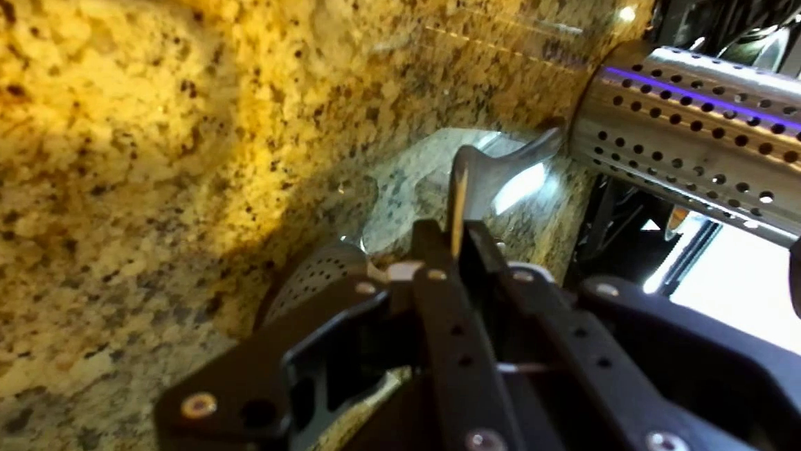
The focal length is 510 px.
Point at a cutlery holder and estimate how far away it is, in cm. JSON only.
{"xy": [684, 127], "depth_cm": 38.6}
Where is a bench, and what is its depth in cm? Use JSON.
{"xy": [88, 138], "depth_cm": 16.0}
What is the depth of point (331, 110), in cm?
23.0
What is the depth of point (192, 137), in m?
0.19
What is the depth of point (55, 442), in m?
0.20
